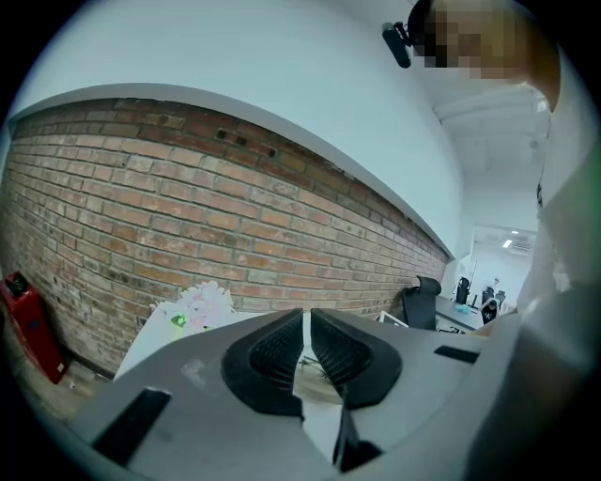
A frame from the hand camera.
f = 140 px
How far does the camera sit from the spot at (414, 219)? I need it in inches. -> The range from the camera to the spot at (414, 219) is 32.7 in.
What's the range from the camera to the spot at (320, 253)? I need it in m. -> From where the picture was taken, the spot at (320, 253) is about 0.624 m away.
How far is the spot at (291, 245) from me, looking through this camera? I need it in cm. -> The spot at (291, 245) appears at a camera distance of 56.0 cm.
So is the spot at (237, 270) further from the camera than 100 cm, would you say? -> no
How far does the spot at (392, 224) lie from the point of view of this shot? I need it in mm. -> From the lens, the spot at (392, 224) is about 834 mm away.
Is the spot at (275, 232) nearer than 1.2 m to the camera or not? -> yes
